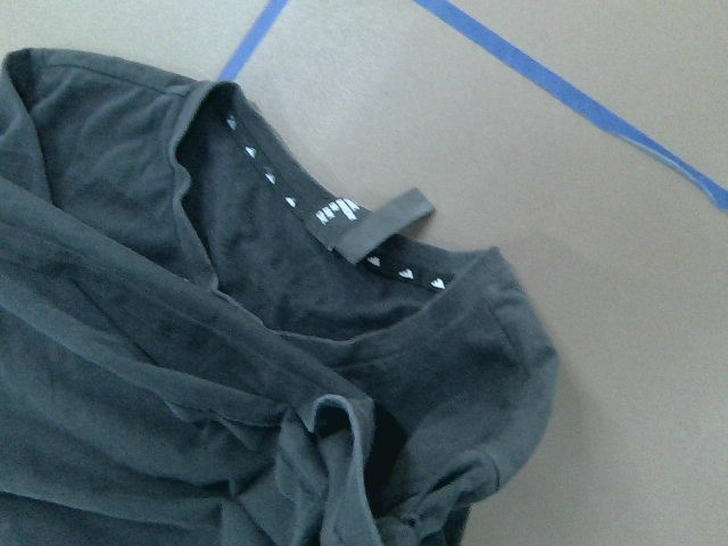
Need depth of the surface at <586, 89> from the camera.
26.8cm

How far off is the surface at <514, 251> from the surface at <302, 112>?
14.3cm

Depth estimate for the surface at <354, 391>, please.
26.4cm

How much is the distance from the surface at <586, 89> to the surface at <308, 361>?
19.8cm

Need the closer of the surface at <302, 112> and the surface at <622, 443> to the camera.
the surface at <622, 443>

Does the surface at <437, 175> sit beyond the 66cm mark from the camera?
no

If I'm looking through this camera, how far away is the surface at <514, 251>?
27.2cm

